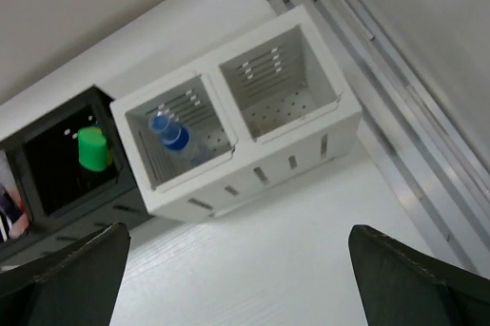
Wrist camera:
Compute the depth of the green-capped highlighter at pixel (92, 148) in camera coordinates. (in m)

0.313 metres.

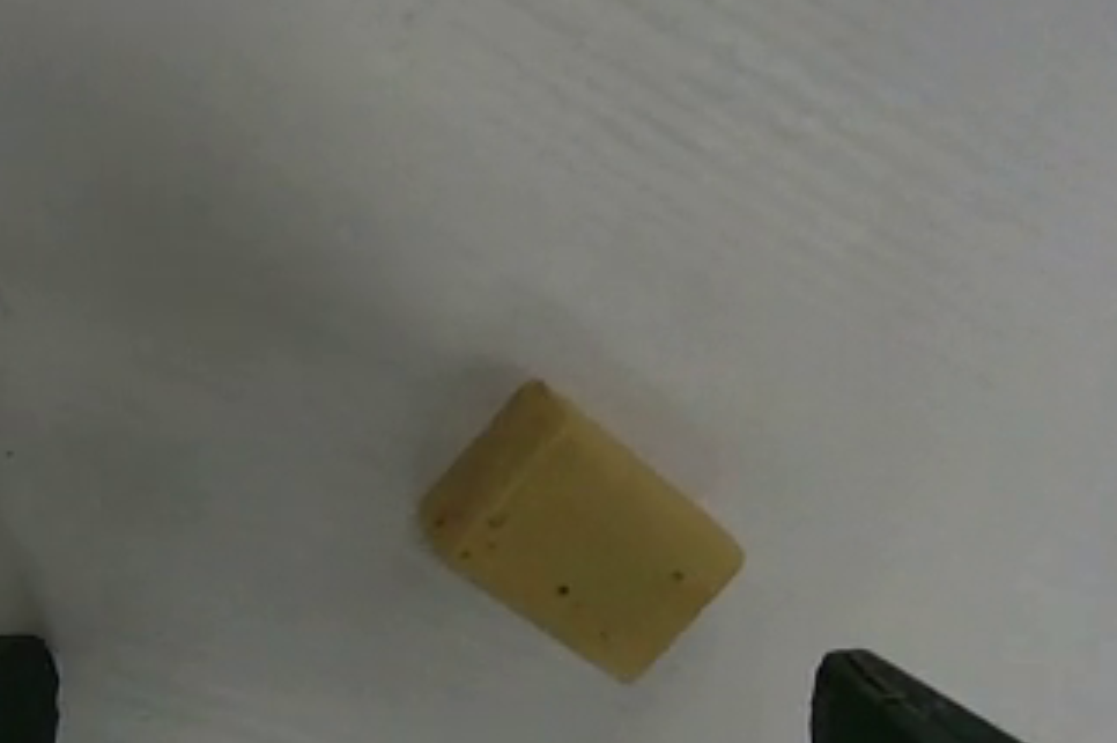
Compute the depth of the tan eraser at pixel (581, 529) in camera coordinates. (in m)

0.150 metres.

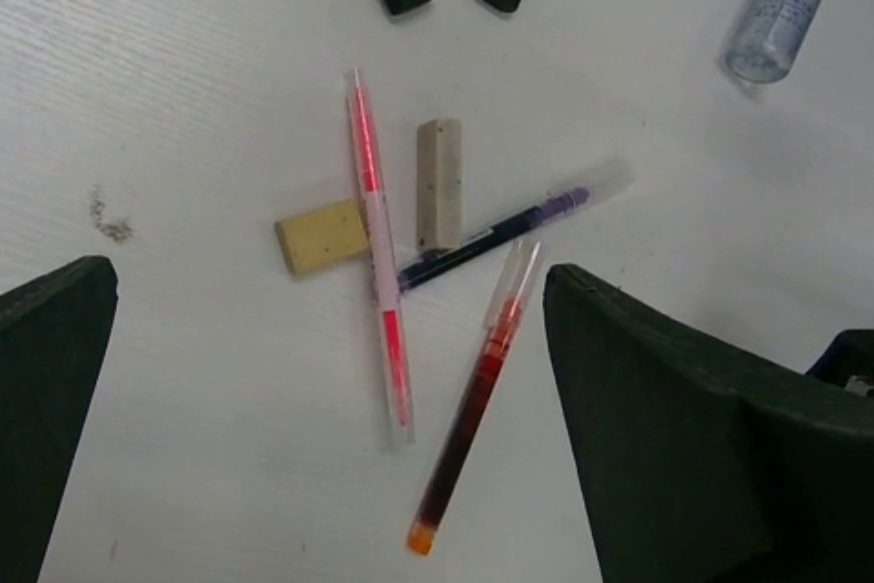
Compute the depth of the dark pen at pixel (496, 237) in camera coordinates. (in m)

0.314 metres.

